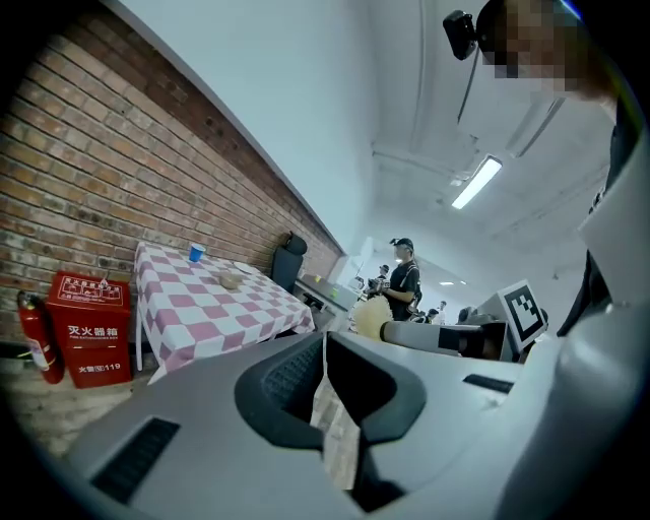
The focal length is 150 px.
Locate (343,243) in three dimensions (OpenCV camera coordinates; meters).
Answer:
(0.365, -0.266, 2.764)

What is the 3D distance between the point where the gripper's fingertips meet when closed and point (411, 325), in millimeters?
85

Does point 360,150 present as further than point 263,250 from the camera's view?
Yes

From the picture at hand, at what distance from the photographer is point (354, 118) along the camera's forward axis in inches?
47.37

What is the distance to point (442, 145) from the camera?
5.032 feet

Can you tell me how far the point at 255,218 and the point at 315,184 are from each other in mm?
585

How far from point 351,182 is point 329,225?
2.163 feet

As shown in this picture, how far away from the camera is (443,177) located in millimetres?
1671

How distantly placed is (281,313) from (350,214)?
2042 millimetres

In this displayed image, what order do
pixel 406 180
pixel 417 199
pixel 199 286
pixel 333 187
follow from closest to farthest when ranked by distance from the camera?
pixel 199 286, pixel 333 187, pixel 406 180, pixel 417 199

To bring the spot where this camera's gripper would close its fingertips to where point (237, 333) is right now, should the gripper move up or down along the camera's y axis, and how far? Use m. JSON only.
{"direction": "down", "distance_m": 0.187}

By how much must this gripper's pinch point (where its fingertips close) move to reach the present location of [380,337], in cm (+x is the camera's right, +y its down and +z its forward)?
(5.1, 3.1, 3.5)

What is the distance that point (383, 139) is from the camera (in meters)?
1.99

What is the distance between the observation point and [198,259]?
67.6 cm

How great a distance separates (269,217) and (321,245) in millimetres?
1240

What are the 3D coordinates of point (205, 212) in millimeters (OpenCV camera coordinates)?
(-658, -252, 716)

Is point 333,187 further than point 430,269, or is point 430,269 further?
point 430,269

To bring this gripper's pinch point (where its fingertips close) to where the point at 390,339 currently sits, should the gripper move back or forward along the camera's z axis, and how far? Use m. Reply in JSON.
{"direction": "forward", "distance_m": 0.027}

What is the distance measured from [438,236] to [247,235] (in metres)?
3.80

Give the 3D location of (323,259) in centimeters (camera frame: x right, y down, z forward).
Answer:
(-0.5, 2.9, 271.4)

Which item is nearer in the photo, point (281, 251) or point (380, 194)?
point (281, 251)

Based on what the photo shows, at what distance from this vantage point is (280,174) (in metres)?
0.93

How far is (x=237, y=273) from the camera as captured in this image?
0.88m

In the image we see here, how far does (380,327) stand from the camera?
15.1 centimetres

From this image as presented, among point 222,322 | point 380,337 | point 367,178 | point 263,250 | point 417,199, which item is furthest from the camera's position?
point 417,199

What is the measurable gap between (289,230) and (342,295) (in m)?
1.10

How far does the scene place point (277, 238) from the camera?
1.38 m
